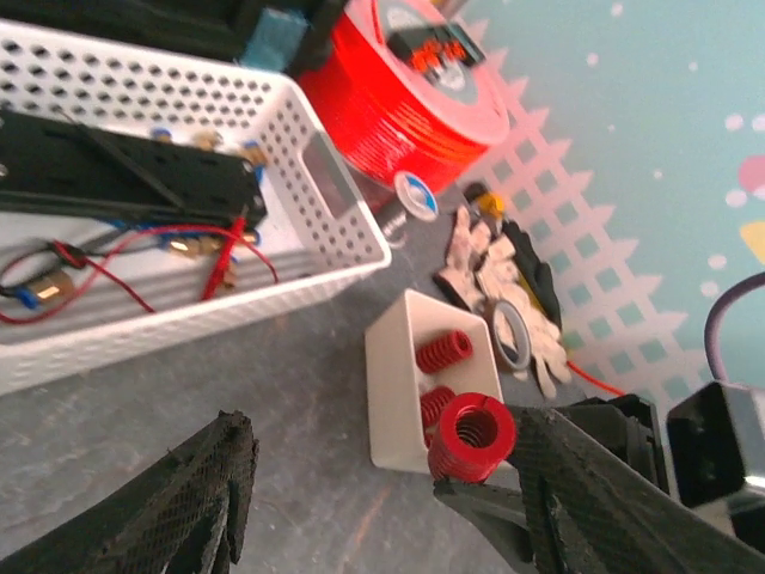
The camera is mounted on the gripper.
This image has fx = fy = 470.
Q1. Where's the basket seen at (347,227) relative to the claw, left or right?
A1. left

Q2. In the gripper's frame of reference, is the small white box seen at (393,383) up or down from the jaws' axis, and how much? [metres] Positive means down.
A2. 0.168

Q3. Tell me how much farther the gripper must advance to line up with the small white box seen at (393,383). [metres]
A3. 0.251

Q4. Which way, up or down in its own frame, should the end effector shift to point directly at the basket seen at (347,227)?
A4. down

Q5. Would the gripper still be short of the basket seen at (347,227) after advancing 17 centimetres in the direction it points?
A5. yes

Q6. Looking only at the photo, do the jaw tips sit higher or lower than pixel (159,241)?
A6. lower

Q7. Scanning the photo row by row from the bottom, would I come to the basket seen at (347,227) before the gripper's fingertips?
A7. no

